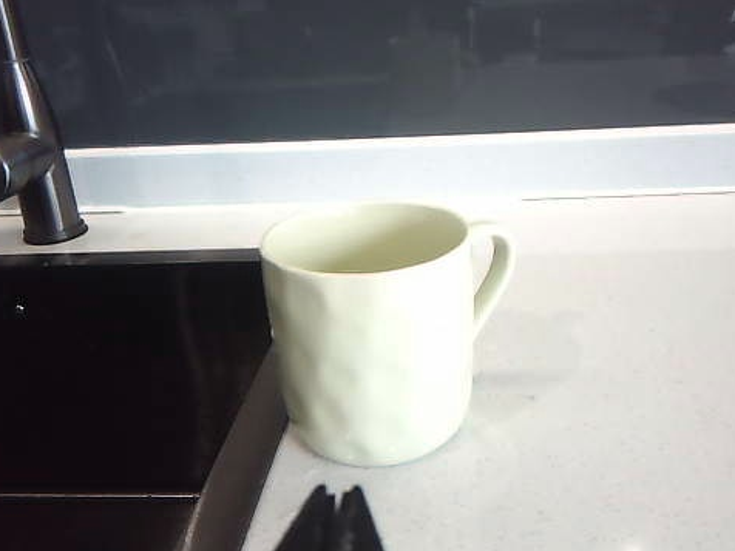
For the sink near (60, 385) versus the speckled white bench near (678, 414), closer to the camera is the speckled white bench.
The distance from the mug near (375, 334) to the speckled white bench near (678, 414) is 15.1 cm.
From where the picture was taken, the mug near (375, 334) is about 26.7 cm away.
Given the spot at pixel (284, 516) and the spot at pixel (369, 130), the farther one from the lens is the spot at pixel (369, 130).
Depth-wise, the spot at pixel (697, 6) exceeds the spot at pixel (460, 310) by 25.4 cm.
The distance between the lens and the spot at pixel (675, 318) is 39.3 cm.
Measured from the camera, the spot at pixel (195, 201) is 63.8 cm away.
